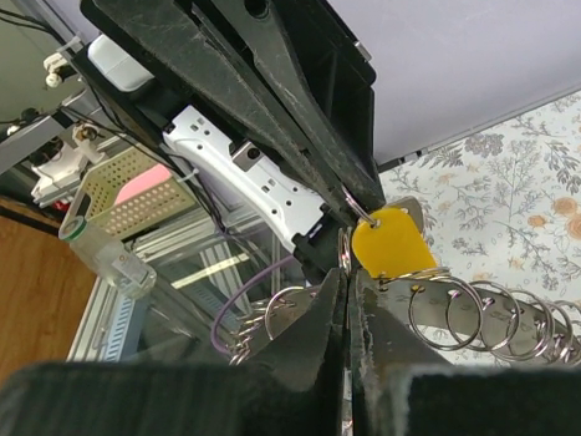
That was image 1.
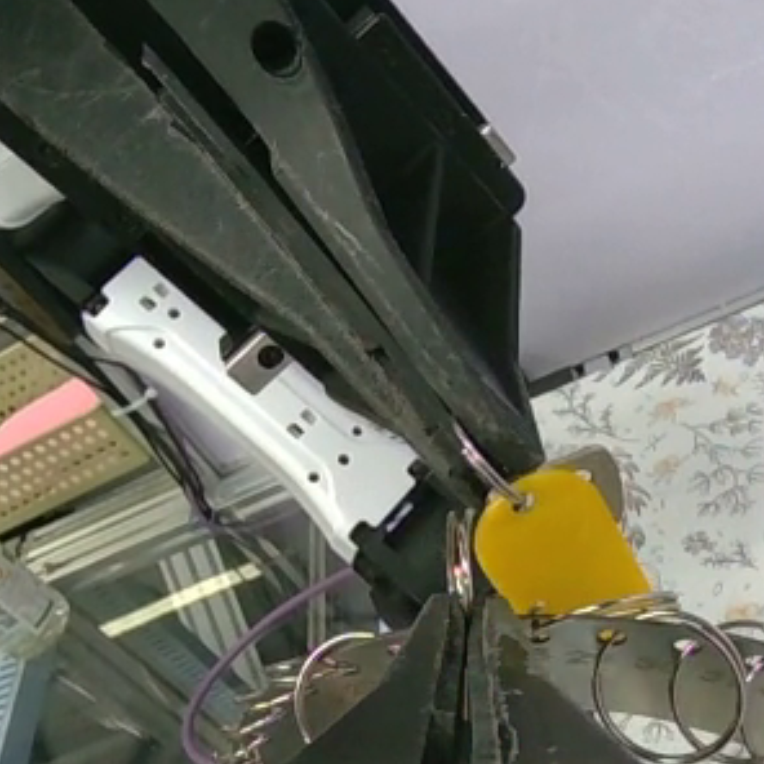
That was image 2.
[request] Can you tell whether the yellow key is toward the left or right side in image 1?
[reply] right
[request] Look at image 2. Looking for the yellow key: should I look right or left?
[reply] right
